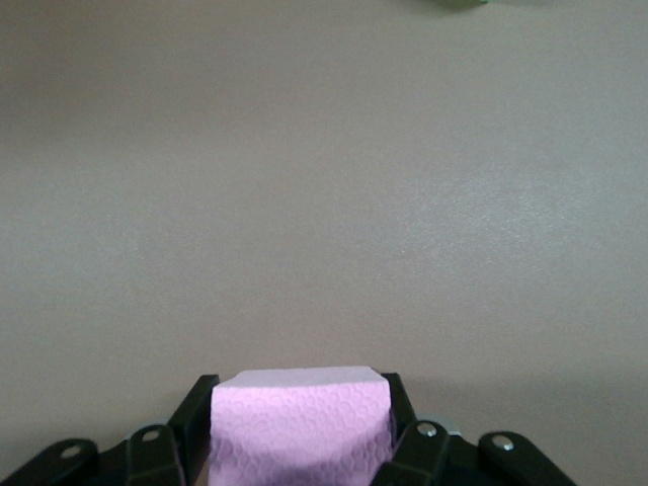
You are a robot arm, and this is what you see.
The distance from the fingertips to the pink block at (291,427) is 38 mm.
